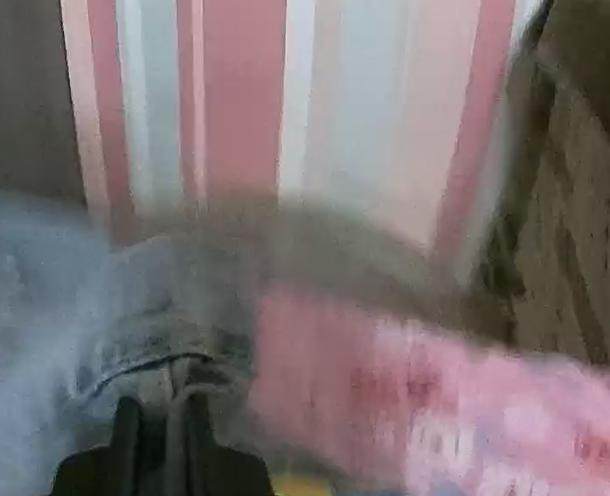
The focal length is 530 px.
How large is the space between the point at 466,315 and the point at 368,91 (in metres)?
0.328

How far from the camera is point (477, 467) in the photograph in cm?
21.7

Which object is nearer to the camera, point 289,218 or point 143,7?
point 143,7

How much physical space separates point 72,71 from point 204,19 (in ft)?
0.763

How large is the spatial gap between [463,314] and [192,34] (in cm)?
53.1

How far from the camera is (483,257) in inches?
30.57

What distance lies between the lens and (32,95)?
64.2 cm

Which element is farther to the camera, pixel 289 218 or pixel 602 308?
pixel 289 218

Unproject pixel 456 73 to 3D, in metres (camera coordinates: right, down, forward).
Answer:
(0.206, -0.220, 0.646)

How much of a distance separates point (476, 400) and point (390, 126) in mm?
513

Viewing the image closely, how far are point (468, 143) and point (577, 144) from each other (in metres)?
0.224

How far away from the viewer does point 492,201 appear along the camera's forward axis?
73.6cm

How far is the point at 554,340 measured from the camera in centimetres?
50.3

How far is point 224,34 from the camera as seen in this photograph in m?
0.667

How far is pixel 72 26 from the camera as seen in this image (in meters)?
0.680

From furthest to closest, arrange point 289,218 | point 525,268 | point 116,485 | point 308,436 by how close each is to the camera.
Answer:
point 289,218 > point 525,268 > point 308,436 > point 116,485

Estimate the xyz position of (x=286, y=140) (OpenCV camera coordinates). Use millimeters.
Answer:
(-23, -151, 742)

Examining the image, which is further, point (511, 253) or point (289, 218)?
point (289, 218)

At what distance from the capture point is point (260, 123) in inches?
28.87

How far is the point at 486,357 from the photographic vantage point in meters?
0.272

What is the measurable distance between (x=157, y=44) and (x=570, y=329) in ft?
2.039

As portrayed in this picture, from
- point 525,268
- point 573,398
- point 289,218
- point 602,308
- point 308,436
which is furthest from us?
point 289,218

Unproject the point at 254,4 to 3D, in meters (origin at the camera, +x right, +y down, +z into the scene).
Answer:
(-0.051, -0.314, 0.638)
